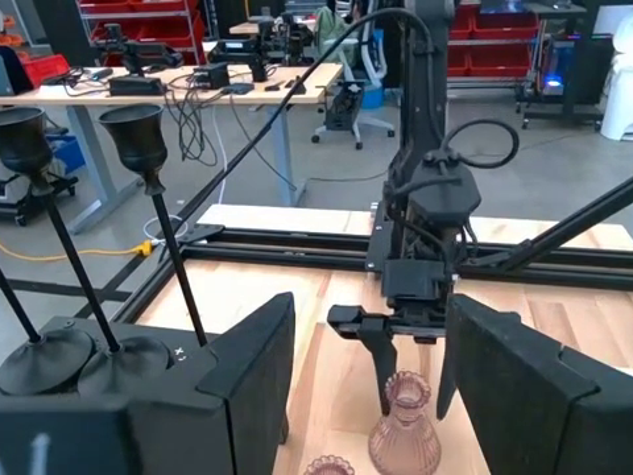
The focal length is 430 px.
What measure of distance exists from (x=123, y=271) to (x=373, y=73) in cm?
239.3

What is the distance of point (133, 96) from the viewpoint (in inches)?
82.55

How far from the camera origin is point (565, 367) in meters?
0.065

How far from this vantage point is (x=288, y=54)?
7.486 ft

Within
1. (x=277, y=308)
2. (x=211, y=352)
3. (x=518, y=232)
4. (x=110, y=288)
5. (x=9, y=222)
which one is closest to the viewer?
(x=211, y=352)

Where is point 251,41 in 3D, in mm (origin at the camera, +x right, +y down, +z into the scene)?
(-328, -987, 2169)

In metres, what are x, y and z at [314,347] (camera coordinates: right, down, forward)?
(-0.002, 0.138, 0.535)

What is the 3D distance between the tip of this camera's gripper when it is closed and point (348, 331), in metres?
0.325

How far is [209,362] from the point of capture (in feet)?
0.231

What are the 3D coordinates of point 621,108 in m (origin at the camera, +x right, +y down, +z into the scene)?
(2.393, -1.009, 3.225)

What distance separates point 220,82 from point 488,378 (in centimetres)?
222.4

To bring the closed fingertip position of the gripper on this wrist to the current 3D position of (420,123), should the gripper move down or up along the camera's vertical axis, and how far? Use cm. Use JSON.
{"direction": "up", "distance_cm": 14.3}

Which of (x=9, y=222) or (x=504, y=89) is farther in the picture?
(x=504, y=89)

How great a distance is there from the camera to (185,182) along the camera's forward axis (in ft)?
10.208

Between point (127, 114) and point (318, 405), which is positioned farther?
point (318, 405)

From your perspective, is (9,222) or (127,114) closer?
(127,114)

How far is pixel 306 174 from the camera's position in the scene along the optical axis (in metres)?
3.070

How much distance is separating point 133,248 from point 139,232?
0.566 feet

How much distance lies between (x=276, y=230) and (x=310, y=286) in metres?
0.154

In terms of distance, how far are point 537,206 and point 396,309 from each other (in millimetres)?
2421

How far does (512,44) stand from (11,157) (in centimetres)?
471.6

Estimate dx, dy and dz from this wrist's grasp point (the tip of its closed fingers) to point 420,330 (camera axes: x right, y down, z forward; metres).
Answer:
(0.084, 0.068, 0.293)

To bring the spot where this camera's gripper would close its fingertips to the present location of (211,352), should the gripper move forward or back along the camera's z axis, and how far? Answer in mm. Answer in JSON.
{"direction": "back", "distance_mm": 35}

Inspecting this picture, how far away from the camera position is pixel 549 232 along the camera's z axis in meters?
0.561

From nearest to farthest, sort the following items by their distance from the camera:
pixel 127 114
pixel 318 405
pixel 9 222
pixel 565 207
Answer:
pixel 127 114
pixel 318 405
pixel 565 207
pixel 9 222

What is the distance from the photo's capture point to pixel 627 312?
53.9 centimetres

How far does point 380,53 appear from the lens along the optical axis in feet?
11.417
